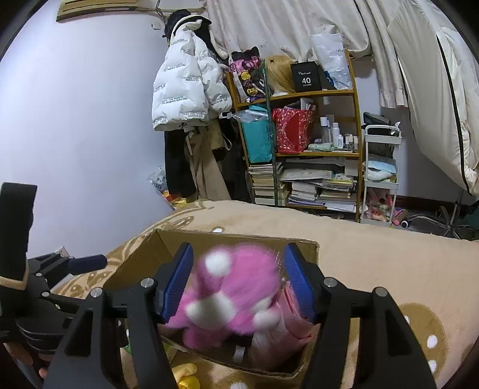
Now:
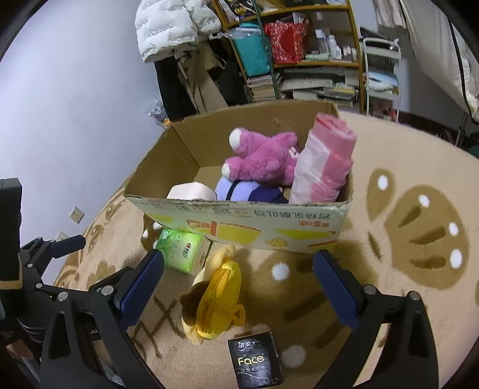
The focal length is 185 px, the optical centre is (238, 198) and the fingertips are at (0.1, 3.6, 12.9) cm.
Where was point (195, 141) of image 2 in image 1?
[177, 251]
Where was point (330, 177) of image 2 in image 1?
[286, 346]
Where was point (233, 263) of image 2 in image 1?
[192, 379]
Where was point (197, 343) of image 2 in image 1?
out of view
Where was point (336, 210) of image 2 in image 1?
[280, 378]
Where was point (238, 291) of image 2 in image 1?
out of view
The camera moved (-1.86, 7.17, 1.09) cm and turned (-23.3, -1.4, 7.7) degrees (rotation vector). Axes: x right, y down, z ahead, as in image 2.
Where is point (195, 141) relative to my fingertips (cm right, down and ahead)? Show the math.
Match in image 1: (177, 251)
Lens distortion: too large to triangulate
Depth ≈ 28.9 cm
Right of the camera ≈ -7.0 cm
Down from the camera ≈ -9.3 cm
From the fingertips = (right, down, depth) - fingertips = (-7.0, -9.3, 28.9) - (0.1, 3.6, 12.9) = (-7.1, -12.9, 16.0) cm
Would the fingertips close on that exact spot? no
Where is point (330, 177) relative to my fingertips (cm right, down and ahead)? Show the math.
Match in image 1: (286, 346)
Lens distortion: too large to triangulate
Depth ≈ 12.6 cm
Right of the camera ≈ 6.9 cm
Down from the camera ≈ -1.6 cm
From the fingertips = (right, down, depth) - fingertips = (6.9, -1.6, 12.6) - (0.1, 3.6, 12.9) = (6.8, -5.2, -0.3) cm
Would the fingertips close on that exact spot? no
